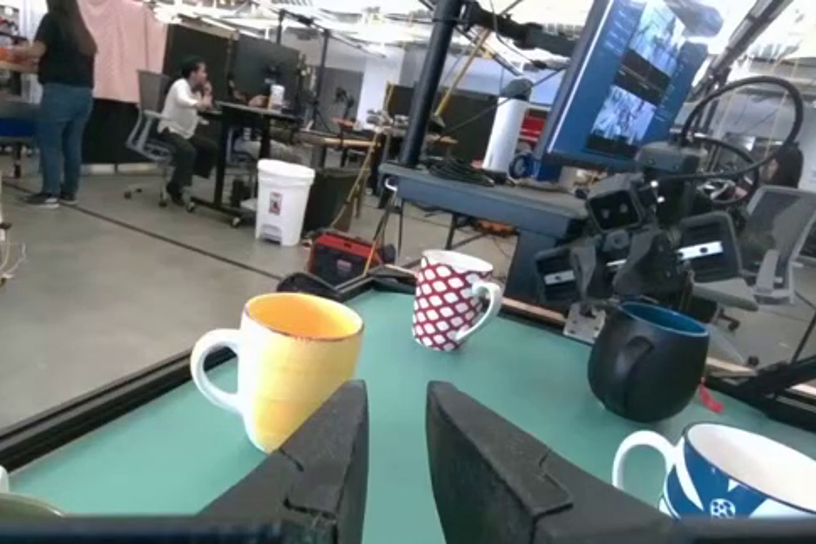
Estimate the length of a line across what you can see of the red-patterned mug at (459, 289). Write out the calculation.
Real span ≈ 11.1 cm
Edges: (451, 348), (465, 255)
Span in the image = √((465 − 451)² + (348 − 255)²) = 94 px
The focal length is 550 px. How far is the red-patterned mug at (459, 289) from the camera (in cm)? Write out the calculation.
Distance from the camera = focal length × real span ÷ span in the image = 550 × 11.1 ÷ 94 = 64.9 cm
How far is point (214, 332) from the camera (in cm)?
39.0
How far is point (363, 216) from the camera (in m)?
5.023
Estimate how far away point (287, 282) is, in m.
0.725
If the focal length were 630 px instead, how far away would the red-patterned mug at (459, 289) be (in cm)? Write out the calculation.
Distance from the camera = focal length × real span ÷ span in the image = 630 × 11.1 ÷ 94 = 74.4 cm
